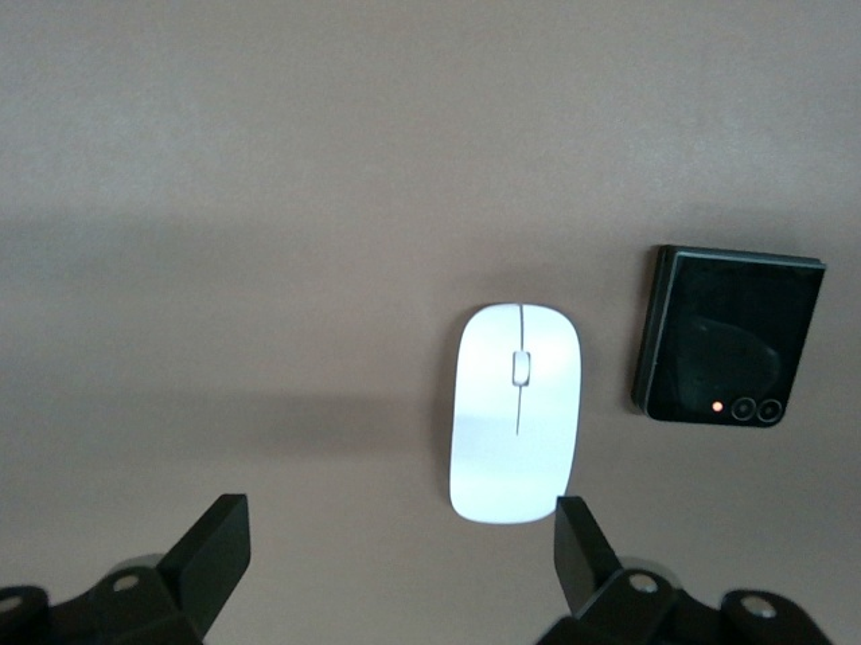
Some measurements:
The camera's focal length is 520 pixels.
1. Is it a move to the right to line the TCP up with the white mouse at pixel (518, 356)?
yes
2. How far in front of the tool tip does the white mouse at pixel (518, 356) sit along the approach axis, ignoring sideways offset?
7.2 centimetres
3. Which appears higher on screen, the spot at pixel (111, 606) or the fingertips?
the fingertips
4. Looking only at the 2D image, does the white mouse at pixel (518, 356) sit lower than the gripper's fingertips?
no
